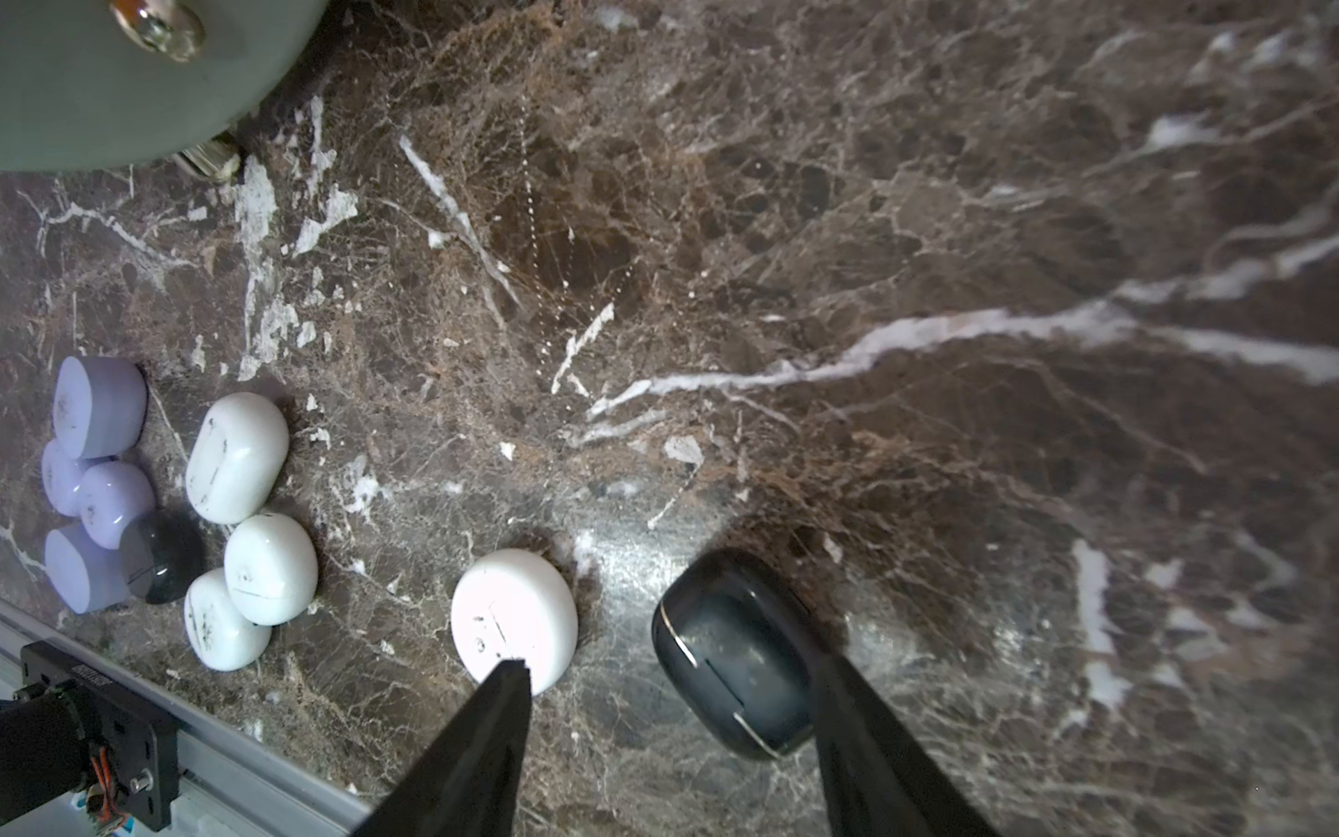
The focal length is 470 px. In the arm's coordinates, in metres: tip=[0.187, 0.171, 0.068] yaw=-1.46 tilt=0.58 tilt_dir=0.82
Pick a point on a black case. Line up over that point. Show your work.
Black case: at (740, 653)
Where the gripper would land: (724, 606)
Offset right in the image ≈ 0.006 m
Offset up in the image ≈ -0.012 m
Image right, in the arm's axes = (cos(yaw), sin(yaw)) = (cos(-1.46), sin(-1.46)) = (0.111, -0.994)
Image up, in the arm's axes = (-sin(yaw), cos(yaw)) = (0.994, 0.111)
Move = offset right × image right + offset up × image up = 0.006 × (0.111, -0.994) + (-0.012) × (0.994, 0.111) = (-0.011, -0.007) m
New position = tip + move = (0.187, 0.171) + (-0.011, -0.007) = (0.176, 0.164) m
Distance to move = √((-0.011)² + (-0.007)²) = 0.013 m
Lined up before moving (within 0.02 m)? 0.013 < 0.02, so yes
